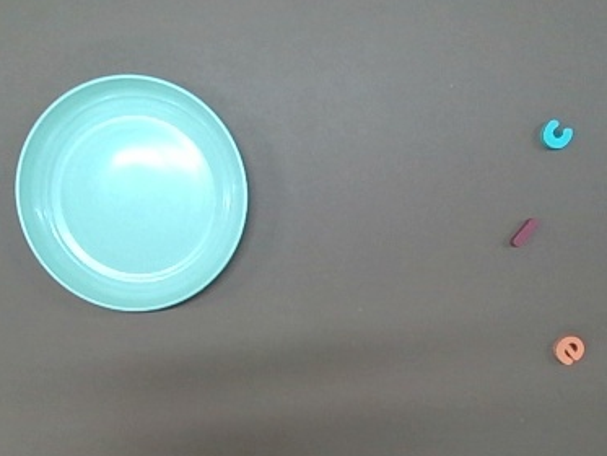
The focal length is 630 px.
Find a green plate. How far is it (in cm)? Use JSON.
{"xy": [131, 171], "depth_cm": 55.0}
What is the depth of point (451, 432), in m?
0.59
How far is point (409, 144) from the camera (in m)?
0.55
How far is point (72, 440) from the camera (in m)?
0.59
